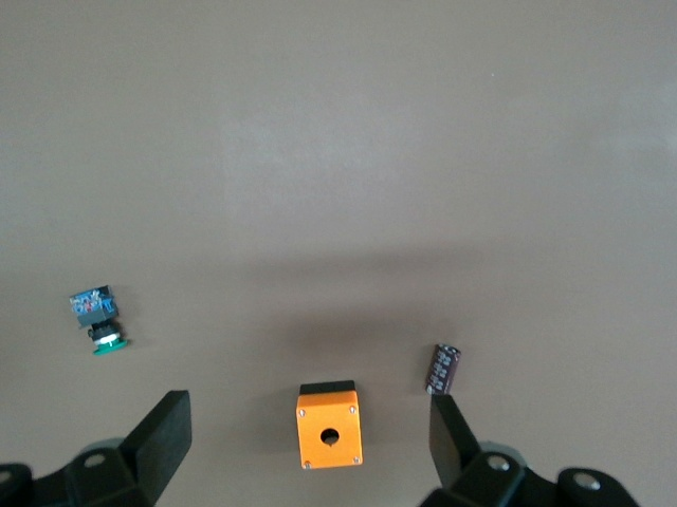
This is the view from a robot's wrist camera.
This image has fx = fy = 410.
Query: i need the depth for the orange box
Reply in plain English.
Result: Looking through the camera, the orange box is about 472 millimetres away.
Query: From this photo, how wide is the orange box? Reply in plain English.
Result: The breadth of the orange box is about 72 millimetres.
